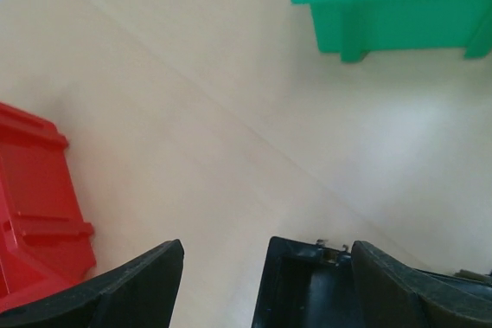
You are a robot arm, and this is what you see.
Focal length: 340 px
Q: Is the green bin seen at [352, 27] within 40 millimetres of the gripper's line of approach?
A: No.
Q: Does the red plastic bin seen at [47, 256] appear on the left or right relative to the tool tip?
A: Left.
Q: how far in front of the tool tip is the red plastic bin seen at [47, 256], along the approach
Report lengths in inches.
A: 1.9 inches.
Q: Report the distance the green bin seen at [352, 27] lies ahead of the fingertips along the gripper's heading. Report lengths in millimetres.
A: 160 millimetres.
